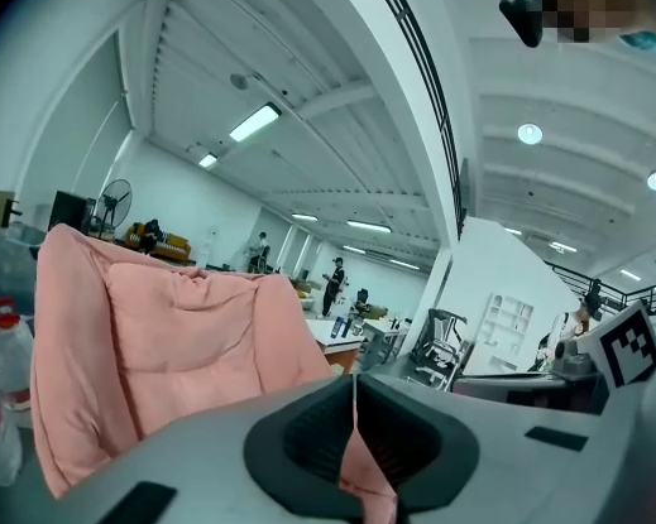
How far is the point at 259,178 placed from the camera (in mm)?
4817

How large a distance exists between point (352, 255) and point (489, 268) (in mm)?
4075

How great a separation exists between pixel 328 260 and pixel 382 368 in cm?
386.8

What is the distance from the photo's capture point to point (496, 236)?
144.65 inches

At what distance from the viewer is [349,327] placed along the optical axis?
1560 millimetres

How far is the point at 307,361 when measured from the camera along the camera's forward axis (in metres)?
0.523

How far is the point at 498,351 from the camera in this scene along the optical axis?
2681 mm

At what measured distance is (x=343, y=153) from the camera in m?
2.682

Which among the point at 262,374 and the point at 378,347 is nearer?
the point at 262,374

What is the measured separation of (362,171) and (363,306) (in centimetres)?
358.4

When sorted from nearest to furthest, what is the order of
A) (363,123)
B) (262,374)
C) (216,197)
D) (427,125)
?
(262,374)
(427,125)
(363,123)
(216,197)

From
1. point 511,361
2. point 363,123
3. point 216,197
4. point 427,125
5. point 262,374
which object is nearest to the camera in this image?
point 262,374

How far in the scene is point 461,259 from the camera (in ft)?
13.157

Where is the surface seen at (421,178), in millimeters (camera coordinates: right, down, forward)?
(1084, -1023, 2038)

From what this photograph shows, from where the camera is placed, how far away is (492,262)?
353.5 centimetres

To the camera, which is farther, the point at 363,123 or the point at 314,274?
the point at 314,274

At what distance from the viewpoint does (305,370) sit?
20.02 inches

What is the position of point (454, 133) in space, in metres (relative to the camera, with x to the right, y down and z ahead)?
(2.215, -2.450, 2.735)

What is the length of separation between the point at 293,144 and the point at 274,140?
358mm

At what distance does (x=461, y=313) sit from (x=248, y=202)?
6483mm

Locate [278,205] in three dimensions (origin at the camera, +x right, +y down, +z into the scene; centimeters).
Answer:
(-148.8, -171.7, 568.0)

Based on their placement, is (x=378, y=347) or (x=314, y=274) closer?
(x=378, y=347)

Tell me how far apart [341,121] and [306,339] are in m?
2.443
